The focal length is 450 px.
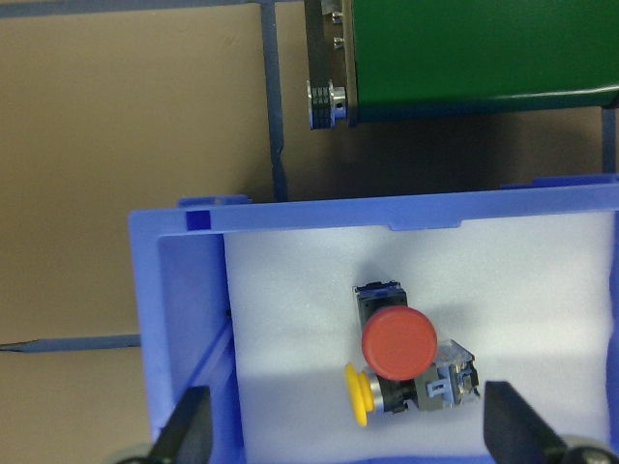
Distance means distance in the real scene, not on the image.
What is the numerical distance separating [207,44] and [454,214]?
222 millimetres

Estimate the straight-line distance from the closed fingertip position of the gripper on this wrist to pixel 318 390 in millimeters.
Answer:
158

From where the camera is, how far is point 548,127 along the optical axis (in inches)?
12.60

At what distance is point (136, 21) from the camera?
314mm

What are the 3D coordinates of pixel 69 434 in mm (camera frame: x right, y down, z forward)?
(-186, 156, 344)

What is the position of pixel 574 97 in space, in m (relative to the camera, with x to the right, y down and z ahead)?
(0.147, -0.076, 0.251)

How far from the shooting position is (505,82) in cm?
24.8

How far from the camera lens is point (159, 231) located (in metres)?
0.188

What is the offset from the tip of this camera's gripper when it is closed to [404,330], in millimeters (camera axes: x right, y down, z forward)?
(35, -8, 67)

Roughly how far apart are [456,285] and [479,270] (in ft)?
0.061

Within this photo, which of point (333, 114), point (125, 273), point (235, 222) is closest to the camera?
point (235, 222)

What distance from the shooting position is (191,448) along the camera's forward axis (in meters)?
0.123

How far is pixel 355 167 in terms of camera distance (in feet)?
1.060

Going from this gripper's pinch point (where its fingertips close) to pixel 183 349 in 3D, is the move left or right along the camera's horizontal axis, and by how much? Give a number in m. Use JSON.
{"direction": "left", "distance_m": 0.073}

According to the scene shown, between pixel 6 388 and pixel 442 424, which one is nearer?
pixel 442 424

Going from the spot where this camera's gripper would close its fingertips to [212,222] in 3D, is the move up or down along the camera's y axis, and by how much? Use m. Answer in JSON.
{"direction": "up", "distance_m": 0.062}

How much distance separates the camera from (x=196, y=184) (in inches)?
12.80

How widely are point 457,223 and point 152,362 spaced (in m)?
0.144

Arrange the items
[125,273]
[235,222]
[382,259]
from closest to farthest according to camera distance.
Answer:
[235,222] → [382,259] → [125,273]

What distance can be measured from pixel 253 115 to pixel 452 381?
0.219m

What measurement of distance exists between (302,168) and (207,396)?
0.209 m

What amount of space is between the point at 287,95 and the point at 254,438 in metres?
0.242

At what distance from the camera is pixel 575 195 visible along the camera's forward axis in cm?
18.7

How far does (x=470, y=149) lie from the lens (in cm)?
32.1

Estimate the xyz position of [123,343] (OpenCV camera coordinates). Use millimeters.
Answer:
(-141, 84, 337)

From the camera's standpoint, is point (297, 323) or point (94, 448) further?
point (94, 448)
